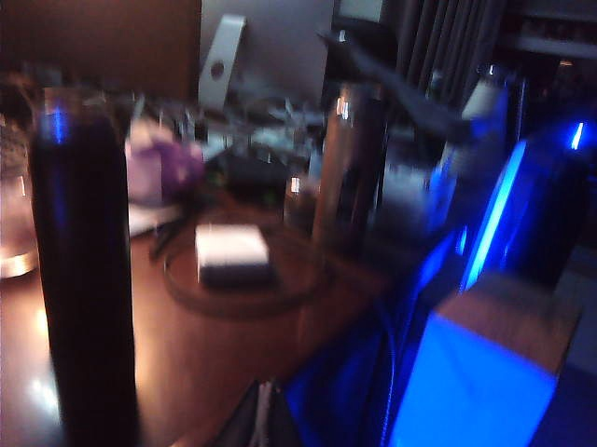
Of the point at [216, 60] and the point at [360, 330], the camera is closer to the point at [360, 330].
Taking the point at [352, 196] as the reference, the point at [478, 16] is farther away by 73.2 inches.
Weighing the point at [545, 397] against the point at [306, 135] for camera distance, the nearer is the point at [545, 397].
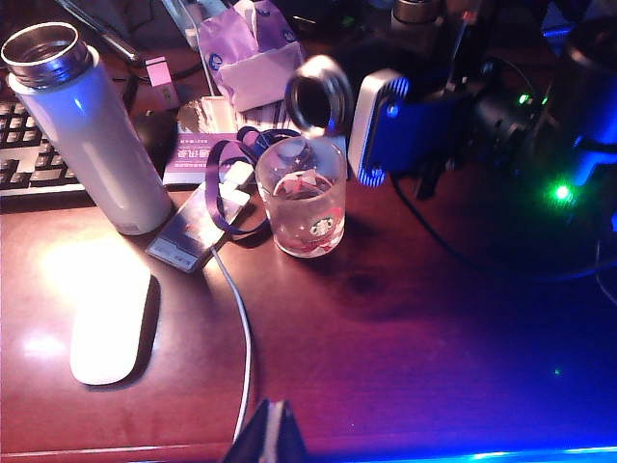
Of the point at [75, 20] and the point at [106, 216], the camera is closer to the point at [106, 216].
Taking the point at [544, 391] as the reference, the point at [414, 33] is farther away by 10.4 inches.
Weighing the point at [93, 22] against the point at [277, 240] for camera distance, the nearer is the point at [277, 240].
